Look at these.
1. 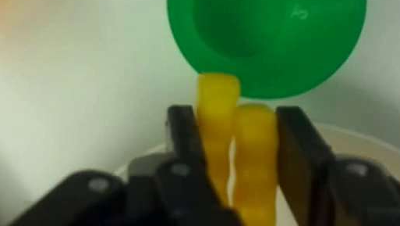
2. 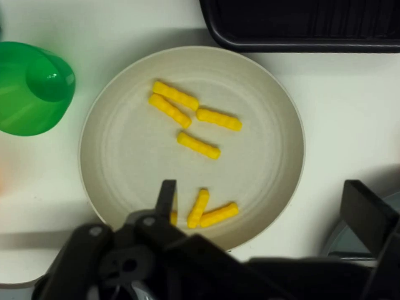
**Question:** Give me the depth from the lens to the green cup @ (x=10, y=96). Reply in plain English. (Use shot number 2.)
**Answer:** It's roughly 10.8 in from the lens.

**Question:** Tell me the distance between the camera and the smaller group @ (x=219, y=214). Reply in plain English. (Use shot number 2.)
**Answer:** Estimated at 14.9 in.

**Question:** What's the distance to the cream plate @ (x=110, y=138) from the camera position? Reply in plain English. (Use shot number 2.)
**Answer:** The cream plate @ (x=110, y=138) sits about 13.4 in away.

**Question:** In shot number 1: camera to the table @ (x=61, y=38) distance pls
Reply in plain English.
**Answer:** 11.6 in or so.

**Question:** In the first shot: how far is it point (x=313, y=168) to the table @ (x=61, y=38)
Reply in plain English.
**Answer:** Looks like 7.5 in.

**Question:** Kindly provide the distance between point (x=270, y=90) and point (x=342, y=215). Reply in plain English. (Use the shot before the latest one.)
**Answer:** The distance is about 4.9 in.

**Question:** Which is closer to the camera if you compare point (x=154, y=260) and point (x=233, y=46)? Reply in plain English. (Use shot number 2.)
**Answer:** Point (x=154, y=260) is closer.

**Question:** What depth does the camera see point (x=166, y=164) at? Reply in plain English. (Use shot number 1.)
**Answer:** I'd say 5.1 in.

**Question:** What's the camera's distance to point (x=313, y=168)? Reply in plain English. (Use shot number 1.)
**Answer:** It's about 5.6 in away.

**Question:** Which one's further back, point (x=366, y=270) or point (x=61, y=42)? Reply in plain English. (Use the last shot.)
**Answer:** Point (x=61, y=42) is deeper.

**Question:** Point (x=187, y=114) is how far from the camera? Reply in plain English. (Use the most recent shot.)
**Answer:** Estimated at 13.3 in.

